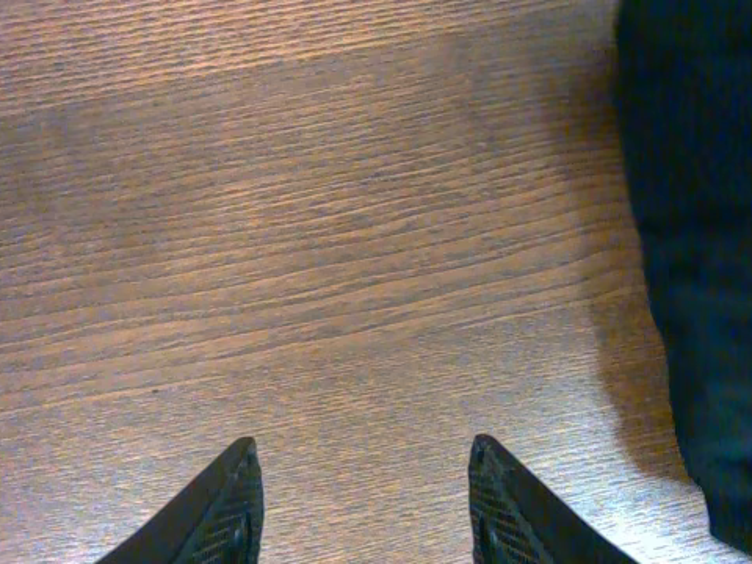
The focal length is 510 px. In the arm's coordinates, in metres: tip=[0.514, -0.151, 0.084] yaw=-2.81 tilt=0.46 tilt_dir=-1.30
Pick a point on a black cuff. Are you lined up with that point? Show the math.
Black cuff: pixel (741, 517)
Spot straight below the gripper: (357, 376)
Offset right in the image ~ 0.134 m
Offset up in the image ~ -0.046 m
Image right, in the arm's axes = (cos(yaw), sin(yaw)) = (cos(-2.81), sin(-2.81)) = (-0.946, -0.326)
Image up, in the arm's axes = (-sin(yaw), cos(yaw)) = (0.326, -0.946)
Move = offset right * image right + offset up * image up = 0.134 * (-0.946, -0.326) + (-0.046) * (0.326, -0.946) = (-0.142, 0.000) m
Target = tip + move = (0.514, -0.151) + (-0.142, 0.000) = (0.372, -0.151) m
Length of the move = sqrt((-0.142)**2 + 0.000**2) = 0.142 m
Lined up (within 0.02 m)? 0.142 >= 0.02, so no
